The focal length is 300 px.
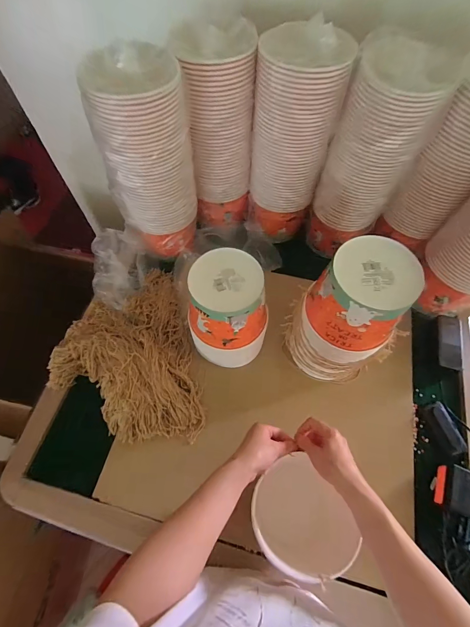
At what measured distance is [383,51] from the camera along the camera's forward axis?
0.50 meters

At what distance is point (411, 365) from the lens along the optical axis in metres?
0.70

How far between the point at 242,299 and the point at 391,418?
1.524ft

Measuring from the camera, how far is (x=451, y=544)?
0.52 meters

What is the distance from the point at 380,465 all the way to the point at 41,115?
137.7cm

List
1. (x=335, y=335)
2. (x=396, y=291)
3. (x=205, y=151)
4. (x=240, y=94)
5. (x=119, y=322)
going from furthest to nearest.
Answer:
1. (x=119, y=322)
2. (x=205, y=151)
3. (x=240, y=94)
4. (x=335, y=335)
5. (x=396, y=291)

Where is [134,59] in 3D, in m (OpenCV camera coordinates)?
(-0.160, -0.405, 0.482)

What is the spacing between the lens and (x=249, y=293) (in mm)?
499

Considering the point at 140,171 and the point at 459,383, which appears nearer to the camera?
the point at 140,171

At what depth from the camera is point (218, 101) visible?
0.56 m

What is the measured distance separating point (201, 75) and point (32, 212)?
72.78 inches

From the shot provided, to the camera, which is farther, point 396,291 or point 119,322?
point 119,322

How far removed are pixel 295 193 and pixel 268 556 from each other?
2.301 feet

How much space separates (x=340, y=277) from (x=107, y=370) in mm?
487

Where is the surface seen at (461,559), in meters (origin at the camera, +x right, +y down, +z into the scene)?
(0.381, 0.413, 0.509)

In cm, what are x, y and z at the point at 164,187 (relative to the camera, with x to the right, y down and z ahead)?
(-14.1, -25.2, 60.9)

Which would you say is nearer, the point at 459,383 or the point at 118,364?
the point at 118,364

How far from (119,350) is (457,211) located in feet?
2.47

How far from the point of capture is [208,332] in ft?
1.83

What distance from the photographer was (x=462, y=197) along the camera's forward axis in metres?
0.60

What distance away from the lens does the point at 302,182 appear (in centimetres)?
68.8

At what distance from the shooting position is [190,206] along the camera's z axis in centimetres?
71.0

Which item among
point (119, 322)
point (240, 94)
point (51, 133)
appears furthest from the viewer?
point (51, 133)
